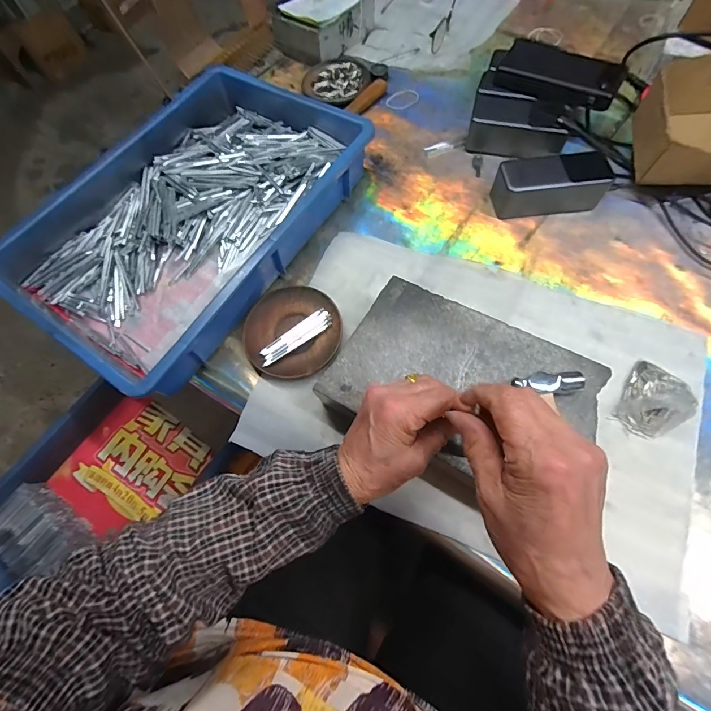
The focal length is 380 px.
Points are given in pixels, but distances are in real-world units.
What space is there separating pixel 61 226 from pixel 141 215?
9.2 centimetres

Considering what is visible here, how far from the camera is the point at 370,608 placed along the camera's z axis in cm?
45.5

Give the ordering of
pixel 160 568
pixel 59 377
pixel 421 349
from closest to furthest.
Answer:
pixel 160 568 < pixel 421 349 < pixel 59 377

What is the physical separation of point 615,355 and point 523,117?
13.02 inches

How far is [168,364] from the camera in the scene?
1.222ft

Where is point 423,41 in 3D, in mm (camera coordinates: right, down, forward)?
(115, -537, 648)

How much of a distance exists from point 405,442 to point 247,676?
0.638 feet

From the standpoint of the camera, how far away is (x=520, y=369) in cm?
36.6

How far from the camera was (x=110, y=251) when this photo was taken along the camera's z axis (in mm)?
482

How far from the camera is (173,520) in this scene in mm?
285

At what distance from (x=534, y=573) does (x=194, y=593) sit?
230 mm

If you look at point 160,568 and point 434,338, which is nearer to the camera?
point 160,568

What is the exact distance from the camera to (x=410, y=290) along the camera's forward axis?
0.405 metres

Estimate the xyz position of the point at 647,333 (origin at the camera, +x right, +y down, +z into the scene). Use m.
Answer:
(0.322, -0.025, 0.432)

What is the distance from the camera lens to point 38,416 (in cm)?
104.7

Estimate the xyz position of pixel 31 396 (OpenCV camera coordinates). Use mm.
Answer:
(-885, 110, 1029)

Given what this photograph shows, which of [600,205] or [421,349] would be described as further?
[600,205]

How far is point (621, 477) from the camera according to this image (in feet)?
1.265

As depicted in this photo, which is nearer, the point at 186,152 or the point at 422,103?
the point at 186,152

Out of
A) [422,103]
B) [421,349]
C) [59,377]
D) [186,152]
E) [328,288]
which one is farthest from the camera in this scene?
[59,377]

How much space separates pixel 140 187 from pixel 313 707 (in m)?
0.599

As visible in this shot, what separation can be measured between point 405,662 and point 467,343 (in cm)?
33.9

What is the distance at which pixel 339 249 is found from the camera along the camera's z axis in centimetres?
49.3
